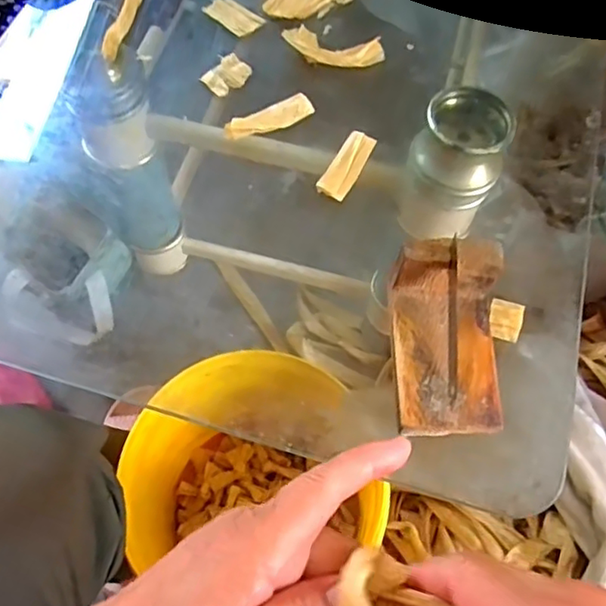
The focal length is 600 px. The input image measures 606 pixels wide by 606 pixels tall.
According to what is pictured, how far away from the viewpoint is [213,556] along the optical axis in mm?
208

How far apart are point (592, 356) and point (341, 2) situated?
555 mm

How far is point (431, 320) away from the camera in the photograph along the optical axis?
0.379 m

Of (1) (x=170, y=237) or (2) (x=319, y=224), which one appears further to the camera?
(2) (x=319, y=224)

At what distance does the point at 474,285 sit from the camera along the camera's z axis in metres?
0.378

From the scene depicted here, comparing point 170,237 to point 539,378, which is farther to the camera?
point 170,237

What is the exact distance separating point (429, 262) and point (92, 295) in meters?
0.504

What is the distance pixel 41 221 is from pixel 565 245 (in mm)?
600

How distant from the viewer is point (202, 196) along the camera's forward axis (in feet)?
2.895

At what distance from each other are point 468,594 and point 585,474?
0.473m

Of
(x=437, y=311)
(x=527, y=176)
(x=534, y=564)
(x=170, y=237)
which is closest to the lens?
(x=437, y=311)

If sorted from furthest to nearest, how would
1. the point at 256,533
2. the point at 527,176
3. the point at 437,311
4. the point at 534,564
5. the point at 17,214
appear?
the point at 527,176, the point at 534,564, the point at 17,214, the point at 437,311, the point at 256,533

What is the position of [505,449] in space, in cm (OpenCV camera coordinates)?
(12.5, 9.0, 36.8)

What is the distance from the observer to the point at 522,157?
36.01 inches

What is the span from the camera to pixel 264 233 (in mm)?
925

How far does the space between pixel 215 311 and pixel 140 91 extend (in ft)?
1.234

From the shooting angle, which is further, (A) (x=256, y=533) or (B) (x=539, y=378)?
(B) (x=539, y=378)

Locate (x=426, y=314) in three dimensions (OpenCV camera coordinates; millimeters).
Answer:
(79, 7, 381)

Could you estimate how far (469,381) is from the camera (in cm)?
36.3

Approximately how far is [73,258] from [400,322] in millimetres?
432

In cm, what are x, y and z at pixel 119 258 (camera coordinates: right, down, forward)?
(-24.4, -6.0, 79.7)

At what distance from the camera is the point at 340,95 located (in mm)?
490

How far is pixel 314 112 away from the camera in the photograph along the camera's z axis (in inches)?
18.80
